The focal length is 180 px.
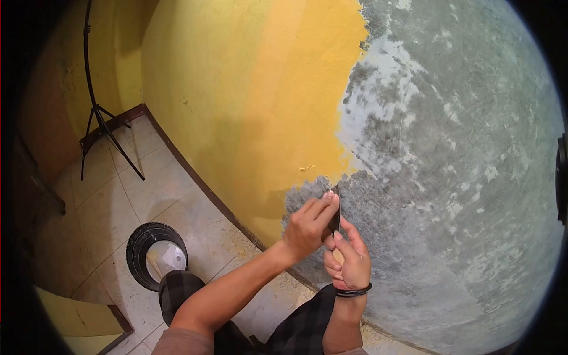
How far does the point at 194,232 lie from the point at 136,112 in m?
1.03

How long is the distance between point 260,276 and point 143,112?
1384 millimetres

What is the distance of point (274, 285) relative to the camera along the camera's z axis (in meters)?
0.70

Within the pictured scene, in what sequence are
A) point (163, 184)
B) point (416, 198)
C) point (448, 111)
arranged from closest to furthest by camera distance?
point (448, 111)
point (416, 198)
point (163, 184)

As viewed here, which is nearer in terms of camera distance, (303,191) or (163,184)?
(303,191)

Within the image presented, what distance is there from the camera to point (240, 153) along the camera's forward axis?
485mm

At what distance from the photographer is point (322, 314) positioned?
1.163 feet

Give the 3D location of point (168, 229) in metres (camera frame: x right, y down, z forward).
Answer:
(-0.422, 0.176, 0.502)

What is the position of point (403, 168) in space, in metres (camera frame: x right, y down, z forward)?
(0.174, -0.016, 0.244)

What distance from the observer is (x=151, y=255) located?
19.11 inches

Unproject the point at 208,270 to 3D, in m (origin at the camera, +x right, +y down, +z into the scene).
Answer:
(-0.356, 0.391, 0.648)

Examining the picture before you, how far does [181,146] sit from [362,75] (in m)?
0.84

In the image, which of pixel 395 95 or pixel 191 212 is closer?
pixel 395 95

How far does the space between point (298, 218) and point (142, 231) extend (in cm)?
55.2

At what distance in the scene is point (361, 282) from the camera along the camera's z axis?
0.24m

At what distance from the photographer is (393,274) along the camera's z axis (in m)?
0.37

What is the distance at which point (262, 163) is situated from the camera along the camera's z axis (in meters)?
0.45

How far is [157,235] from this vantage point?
0.50 metres

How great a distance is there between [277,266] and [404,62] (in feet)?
1.25

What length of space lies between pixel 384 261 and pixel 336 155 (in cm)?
29.0

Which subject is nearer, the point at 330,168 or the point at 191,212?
the point at 330,168

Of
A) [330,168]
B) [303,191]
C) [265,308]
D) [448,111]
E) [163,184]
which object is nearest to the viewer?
[448,111]

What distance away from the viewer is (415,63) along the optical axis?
0.16 metres
